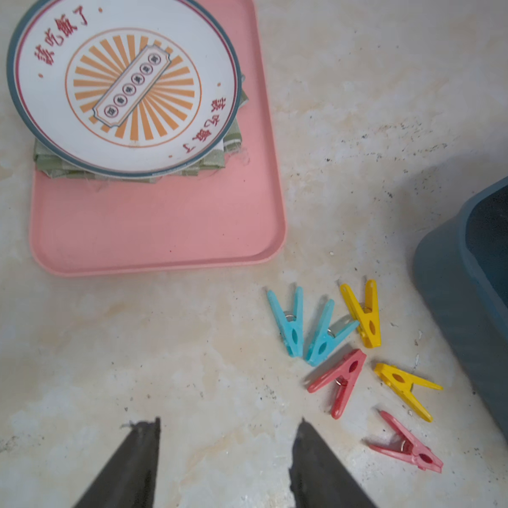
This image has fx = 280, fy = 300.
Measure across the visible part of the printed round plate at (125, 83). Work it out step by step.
Real span ≈ 19.2 cm
Opposite edges: (9, 89), (240, 89)
Span in pixels = 240 - 9 = 231 px
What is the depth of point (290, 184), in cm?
27.7
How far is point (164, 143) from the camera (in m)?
0.258
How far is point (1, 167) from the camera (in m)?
0.255
